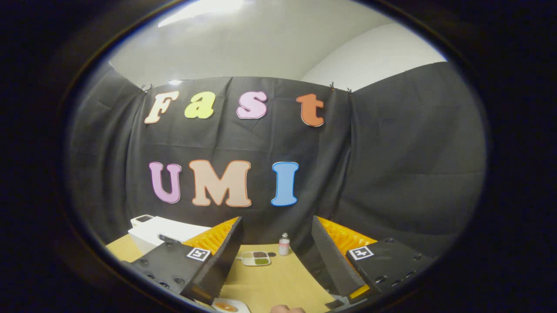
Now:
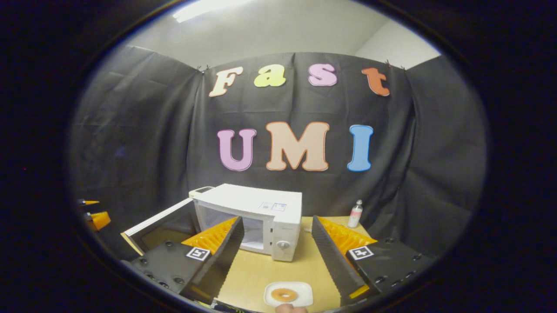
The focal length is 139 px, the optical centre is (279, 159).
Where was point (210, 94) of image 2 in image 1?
[146, 120]
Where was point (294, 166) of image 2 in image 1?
[218, 202]
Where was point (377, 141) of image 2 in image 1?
[304, 176]
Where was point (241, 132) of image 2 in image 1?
[168, 166]
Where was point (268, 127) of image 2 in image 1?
[191, 164]
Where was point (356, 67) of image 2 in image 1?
[291, 94]
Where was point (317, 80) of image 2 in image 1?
[244, 112]
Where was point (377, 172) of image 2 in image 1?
[306, 204]
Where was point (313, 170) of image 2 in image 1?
[236, 206]
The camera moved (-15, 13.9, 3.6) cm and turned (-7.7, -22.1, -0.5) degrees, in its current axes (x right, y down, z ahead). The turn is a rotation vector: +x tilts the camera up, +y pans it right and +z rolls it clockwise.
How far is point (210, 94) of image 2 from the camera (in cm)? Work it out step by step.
Same point in image 1: (146, 120)
Lens distortion: too large to triangulate
Depth by eye ≈ 91.5 cm
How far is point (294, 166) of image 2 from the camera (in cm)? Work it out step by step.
Same point in image 1: (218, 202)
Lens distortion: too large to triangulate
Depth by eye ≈ 82.3 cm
